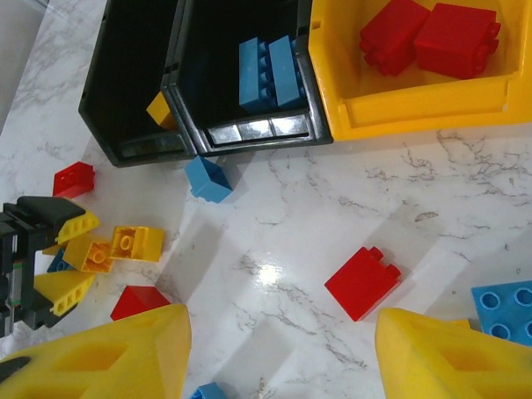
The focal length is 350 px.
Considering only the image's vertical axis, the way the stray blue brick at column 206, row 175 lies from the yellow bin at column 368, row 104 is down.
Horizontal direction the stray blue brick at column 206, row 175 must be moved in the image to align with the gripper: right.
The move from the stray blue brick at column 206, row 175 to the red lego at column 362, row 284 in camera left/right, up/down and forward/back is 0.116 m to the right, 0.074 m down and 0.068 m back.
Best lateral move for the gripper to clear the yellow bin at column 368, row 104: left.
